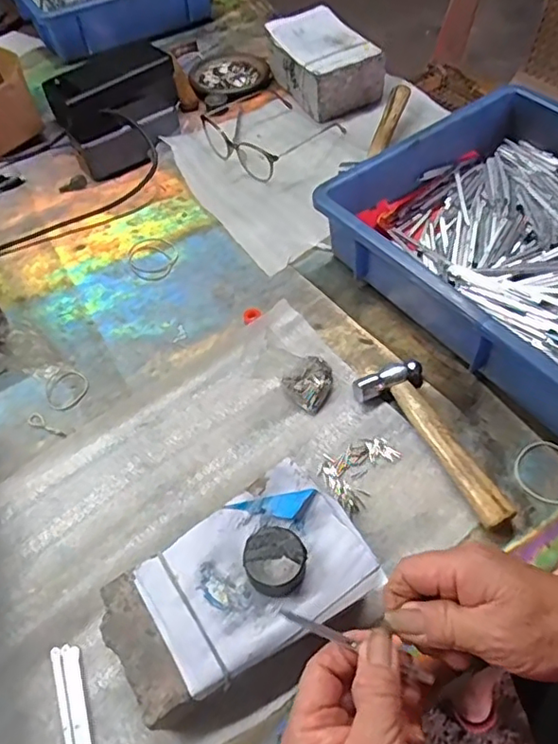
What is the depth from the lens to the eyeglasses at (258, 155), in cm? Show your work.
Edges: (201, 123), (346, 132)
True size across the view ≈ 18.5 cm
Apparent size = √((346 − 201)² + (132 − 123)²) = 145 px
Focal length ≈ 580 px
Distance = focal length × true size ÷ apparent size = 580 × 18.5 ÷ 145 = 74.0 cm
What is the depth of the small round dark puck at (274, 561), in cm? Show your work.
Edges: (274, 525), (274, 598)
True size across the view ≈ 4.6 cm
Apparent size = 598 − 525 = 73 px
Distance = focal length × true size ÷ apparent size = 580 × 4.6 ÷ 73 = 36.5 cm
